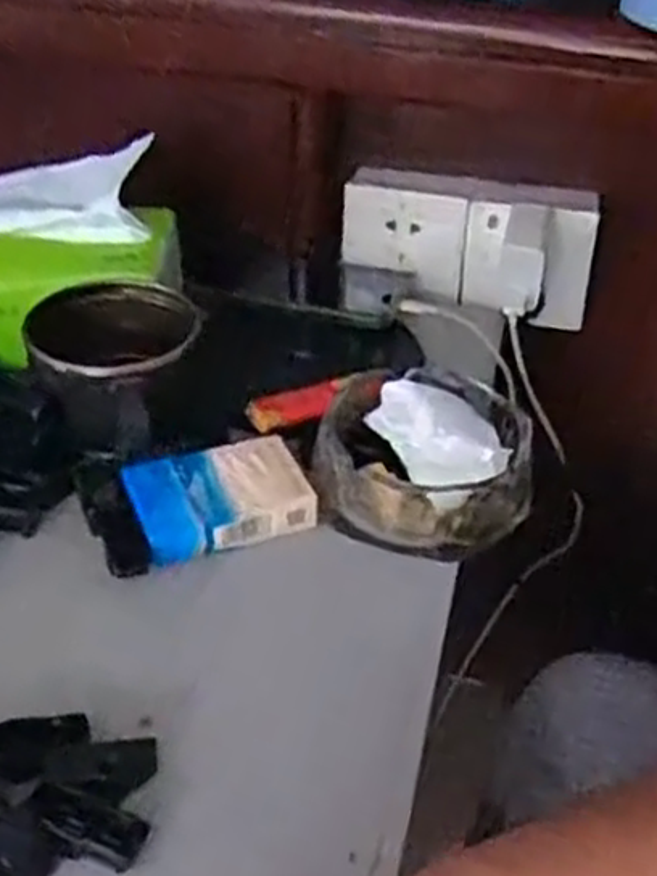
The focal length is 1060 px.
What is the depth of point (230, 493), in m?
0.540
